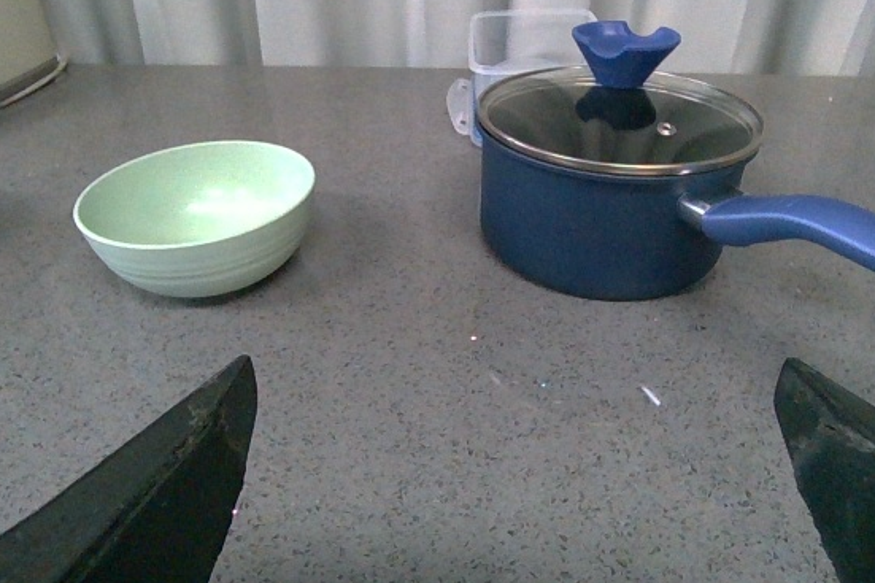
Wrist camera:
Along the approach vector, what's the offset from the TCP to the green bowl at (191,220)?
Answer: 0.292 m
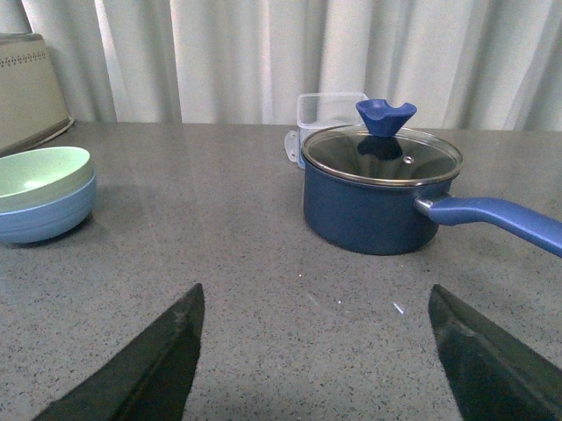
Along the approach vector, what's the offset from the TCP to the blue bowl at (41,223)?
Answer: 0.225 m
